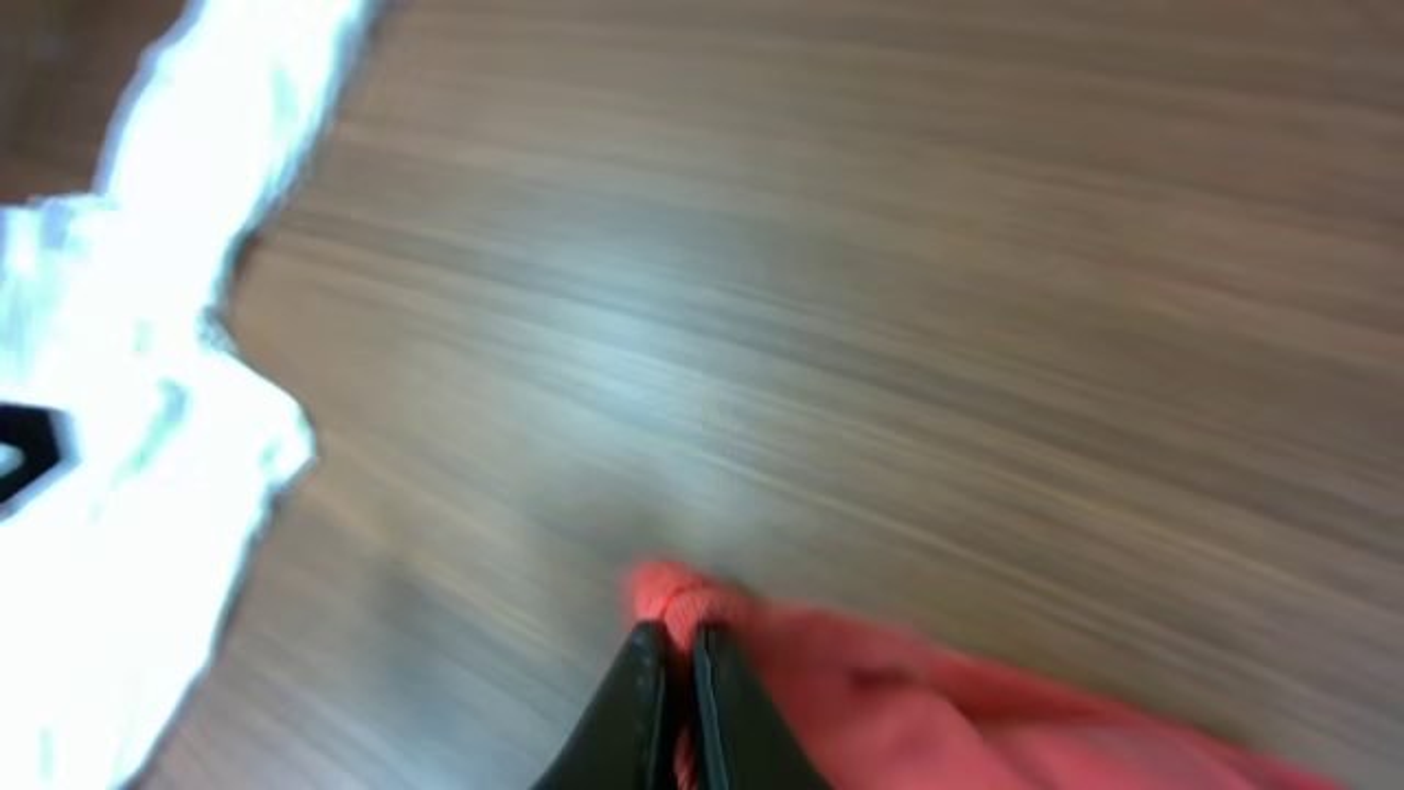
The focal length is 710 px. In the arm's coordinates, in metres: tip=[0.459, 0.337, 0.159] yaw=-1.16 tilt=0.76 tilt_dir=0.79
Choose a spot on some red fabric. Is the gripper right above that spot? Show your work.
Red fabric: at (913, 716)
Spot straight below the gripper: (854, 615)
Gap right in the image ≈ 0.017 m
Gap up in the image ≈ -0.030 m
Image right, in the arm's axes = (cos(yaw), sin(yaw)) = (cos(-1.16), sin(-1.16)) = (0.399, -0.917)
Image up, in the arm's axes = (-sin(yaw), cos(yaw)) = (0.917, 0.399)
Move = gap right · image right + gap up · image up = 0.017 · (0.399, -0.917) + (-0.030) · (0.917, 0.399) = (-0.021, -0.028) m
Target = tip + move = (0.459, 0.337) + (-0.021, -0.028) = (0.438, 0.309) m
Distance to move = √((-0.021)² + (-0.028)²) = 0.035 m
Lined up (within 0.02 m)? 0.035 ≥ 0.02, so no
